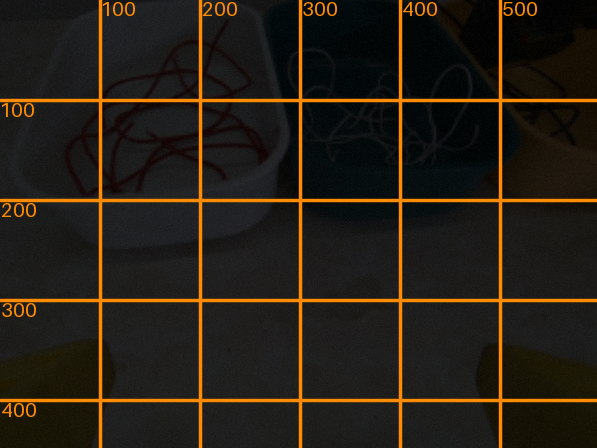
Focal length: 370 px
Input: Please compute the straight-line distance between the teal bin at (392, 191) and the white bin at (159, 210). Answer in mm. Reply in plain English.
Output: That's roughly 141mm.
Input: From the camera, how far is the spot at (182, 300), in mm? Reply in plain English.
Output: I'd estimate 229mm.
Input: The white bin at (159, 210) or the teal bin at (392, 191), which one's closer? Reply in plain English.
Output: Going with the white bin.
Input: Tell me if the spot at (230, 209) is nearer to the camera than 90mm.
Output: no
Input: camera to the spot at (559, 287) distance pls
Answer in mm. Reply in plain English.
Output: About 250mm from the camera.
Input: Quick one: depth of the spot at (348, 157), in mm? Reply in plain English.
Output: Somewhere near 315mm.
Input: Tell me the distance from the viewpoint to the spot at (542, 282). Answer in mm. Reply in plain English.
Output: The camera is 252mm from the spot at (542, 282).
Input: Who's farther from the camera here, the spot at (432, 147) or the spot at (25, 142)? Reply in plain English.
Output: The spot at (432, 147) is farther.
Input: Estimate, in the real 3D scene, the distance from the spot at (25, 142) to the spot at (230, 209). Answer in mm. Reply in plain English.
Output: Straight line: 129mm.
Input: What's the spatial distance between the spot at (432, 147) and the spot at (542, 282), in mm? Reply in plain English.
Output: Around 130mm.
